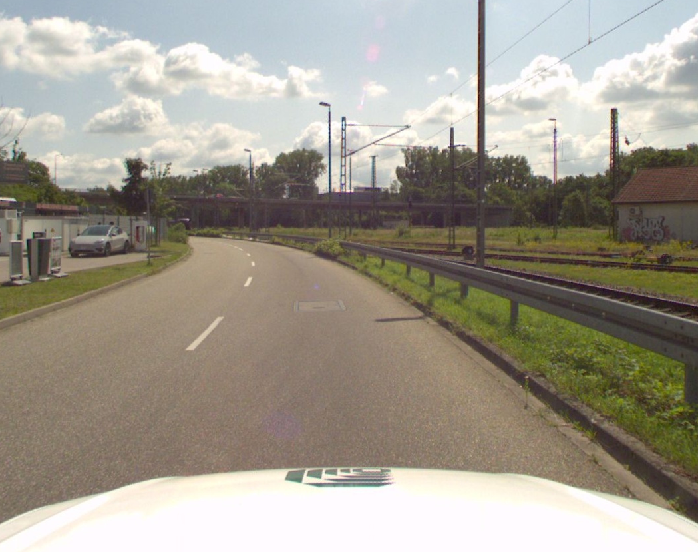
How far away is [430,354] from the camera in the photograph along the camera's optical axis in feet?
25.2

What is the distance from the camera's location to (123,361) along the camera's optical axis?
757cm

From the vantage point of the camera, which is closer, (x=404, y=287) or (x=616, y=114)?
(x=404, y=287)

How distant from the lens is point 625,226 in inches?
2124

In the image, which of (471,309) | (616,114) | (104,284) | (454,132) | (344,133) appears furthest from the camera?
(616,114)

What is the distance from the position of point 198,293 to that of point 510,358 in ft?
33.2

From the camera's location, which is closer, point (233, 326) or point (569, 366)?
point (569, 366)

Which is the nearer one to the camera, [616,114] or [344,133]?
[344,133]

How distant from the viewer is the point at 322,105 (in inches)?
1779

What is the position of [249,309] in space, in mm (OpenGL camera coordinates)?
(-1913, -594, -12240)

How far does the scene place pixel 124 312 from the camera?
1226cm

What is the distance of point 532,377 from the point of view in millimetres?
6064

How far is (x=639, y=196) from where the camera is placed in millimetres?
53099

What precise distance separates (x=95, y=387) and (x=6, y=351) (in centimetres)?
296

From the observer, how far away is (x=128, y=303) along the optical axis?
13.7 meters

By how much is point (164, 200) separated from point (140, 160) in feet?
18.2

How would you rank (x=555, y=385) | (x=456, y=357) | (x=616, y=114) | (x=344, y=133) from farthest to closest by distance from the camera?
(x=616, y=114)
(x=344, y=133)
(x=456, y=357)
(x=555, y=385)

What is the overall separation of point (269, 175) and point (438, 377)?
2412 inches

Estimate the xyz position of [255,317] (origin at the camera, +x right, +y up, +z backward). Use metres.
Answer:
(-1.62, -0.69, -11.07)

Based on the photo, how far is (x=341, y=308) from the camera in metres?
12.1

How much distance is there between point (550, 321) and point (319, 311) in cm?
444

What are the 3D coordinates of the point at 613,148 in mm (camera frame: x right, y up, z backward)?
(24312, 11729, -59745)

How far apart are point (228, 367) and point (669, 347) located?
14.4 ft
